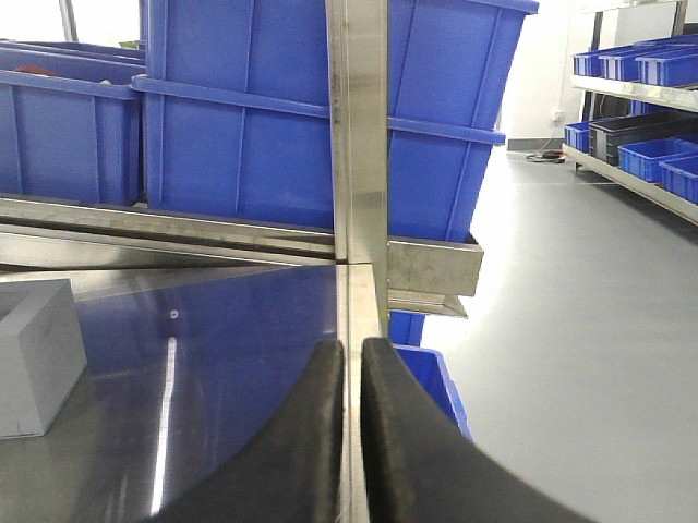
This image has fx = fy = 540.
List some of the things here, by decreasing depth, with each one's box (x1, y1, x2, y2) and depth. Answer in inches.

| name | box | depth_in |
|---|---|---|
| blue plastic bin | [397, 346, 471, 438] | 47.1 |
| blue plastic bin | [2, 41, 145, 65] | 40.9 |
| blue plastic bin | [133, 76, 504, 242] | 27.5 |
| blue plastic bin | [0, 48, 144, 205] | 27.1 |
| blue plastic bin | [147, 0, 538, 129] | 26.0 |
| gray box | [0, 280, 86, 438] | 14.7 |

